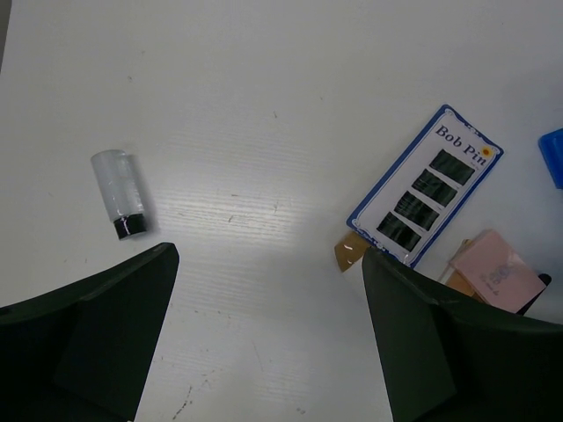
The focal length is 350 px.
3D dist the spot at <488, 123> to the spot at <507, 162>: 4.4 cm
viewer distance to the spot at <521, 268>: 32.9 cm
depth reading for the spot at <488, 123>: 35.5 cm
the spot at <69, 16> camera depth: 38.9 cm
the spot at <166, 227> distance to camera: 37.0 cm
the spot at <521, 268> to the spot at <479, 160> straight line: 11.3 cm
